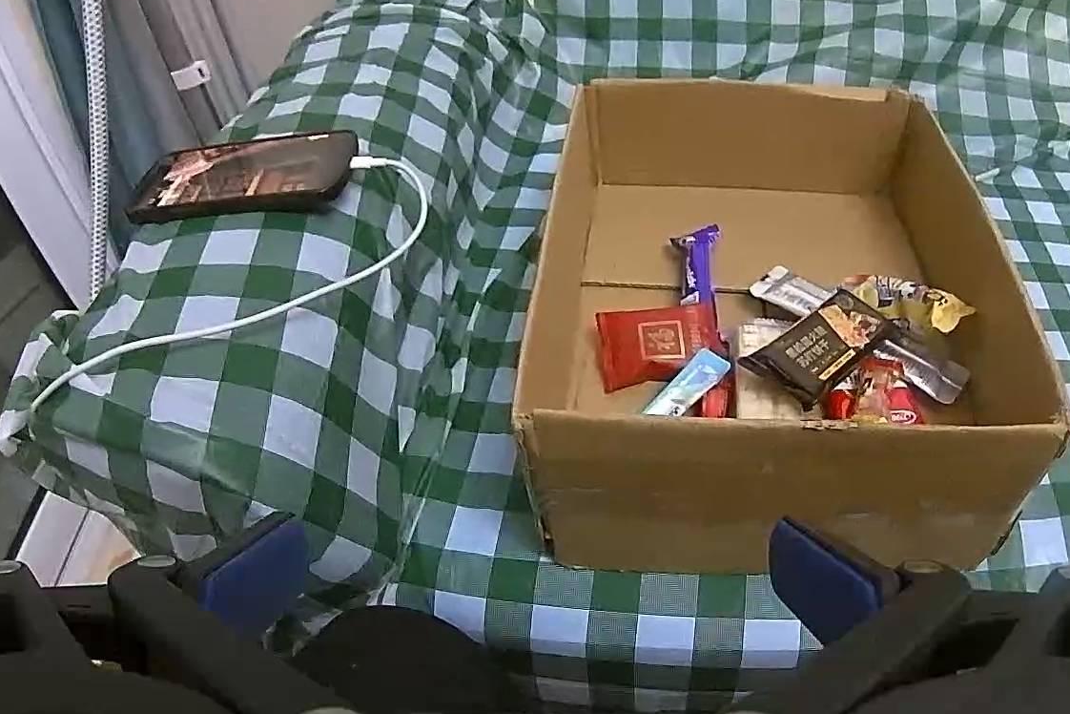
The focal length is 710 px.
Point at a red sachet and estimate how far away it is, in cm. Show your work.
Location: (646, 345)
Opposite edges: (600, 352), (719, 338)
Apparent size = √((719 - 600)² + (352 - 338)²) = 120 px
True size ≈ 7.8 cm
Depth = focal length · true size / apparent size = 710 · 7.8 / 120 = 46.1 cm
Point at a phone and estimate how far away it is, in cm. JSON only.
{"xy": [275, 173], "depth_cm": 42.9}
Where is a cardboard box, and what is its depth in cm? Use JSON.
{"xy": [831, 185], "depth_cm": 56.9}
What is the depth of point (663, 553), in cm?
38.0
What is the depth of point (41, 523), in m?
0.908
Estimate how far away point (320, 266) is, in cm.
40.5
